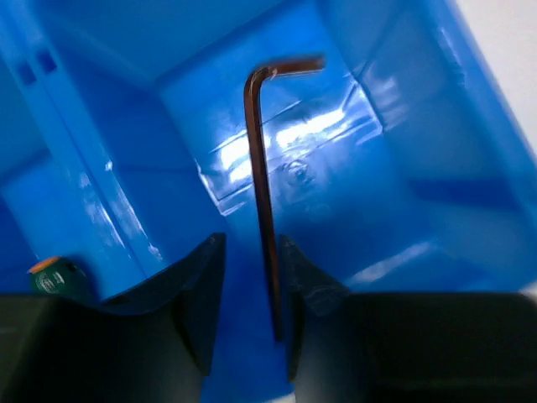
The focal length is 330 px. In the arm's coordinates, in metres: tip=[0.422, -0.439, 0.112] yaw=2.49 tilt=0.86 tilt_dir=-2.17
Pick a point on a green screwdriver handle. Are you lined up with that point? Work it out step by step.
Green screwdriver handle: at (52, 273)
Spot straight below the gripper: (264, 225)
Offset right in the picture ~ -0.155 m
Offset up in the picture ~ -0.035 m
Picture right, in the arm's axes = (cos(yaw), sin(yaw)) = (cos(2.49), sin(2.49)) = (-0.795, 0.606)
Picture up, in the arm's axes = (-sin(yaw), cos(yaw)) = (-0.606, -0.795)
Move = offset right * picture right + offset up * picture up = -0.155 * (-0.795, 0.606) + (-0.035) * (-0.606, -0.795) = (0.144, -0.066) m
Target = tip + move = (0.422, -0.439) + (0.144, -0.066) = (0.566, -0.505) m
Length of the move = sqrt(0.144**2 + (-0.066)**2) = 0.158 m
Lined up (within 0.02 m)? 0.158 >= 0.02, so no
